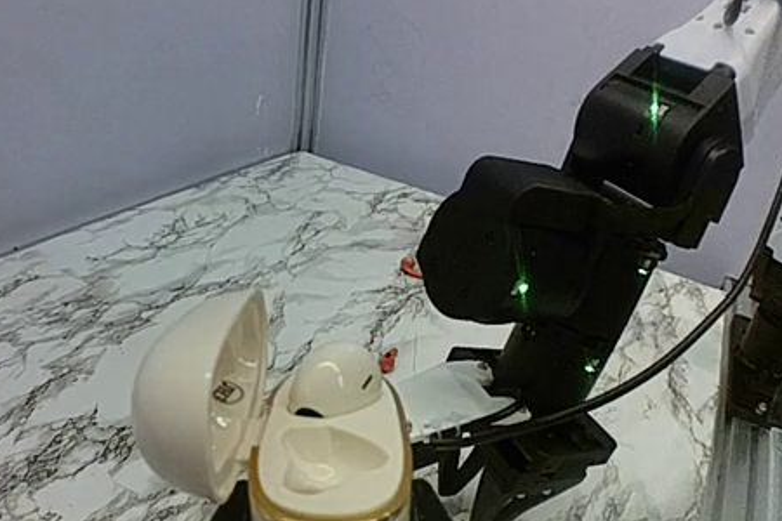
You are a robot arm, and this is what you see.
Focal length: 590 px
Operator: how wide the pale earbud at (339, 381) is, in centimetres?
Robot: Approx. 1.5 cm.
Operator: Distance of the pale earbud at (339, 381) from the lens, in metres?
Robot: Approx. 0.095 m.
